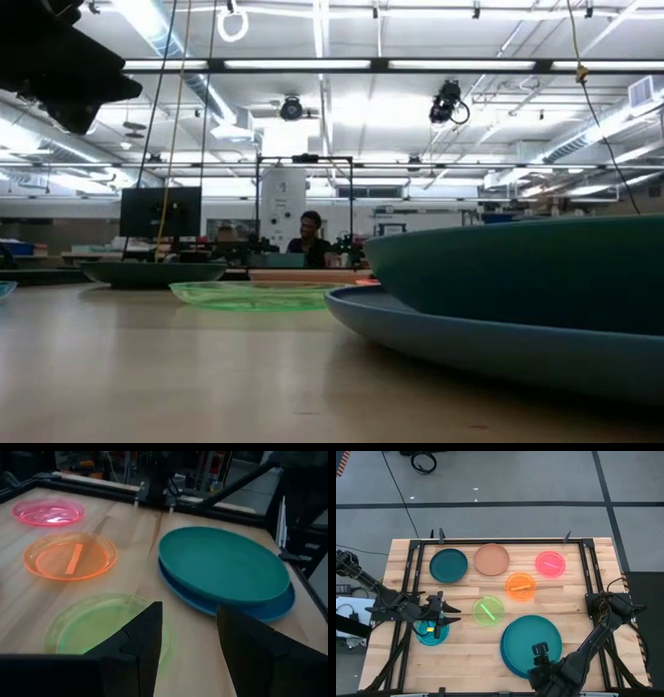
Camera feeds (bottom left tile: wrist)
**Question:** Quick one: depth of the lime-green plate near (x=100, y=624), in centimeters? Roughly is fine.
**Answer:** 30 cm

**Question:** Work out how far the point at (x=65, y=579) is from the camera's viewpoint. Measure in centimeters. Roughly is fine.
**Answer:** 36 cm

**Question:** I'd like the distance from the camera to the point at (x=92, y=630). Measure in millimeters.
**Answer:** 296 mm

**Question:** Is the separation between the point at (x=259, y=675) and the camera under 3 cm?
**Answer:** nope

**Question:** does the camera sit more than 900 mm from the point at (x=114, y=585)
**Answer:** nope

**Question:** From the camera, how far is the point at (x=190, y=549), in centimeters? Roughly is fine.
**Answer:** 49 cm

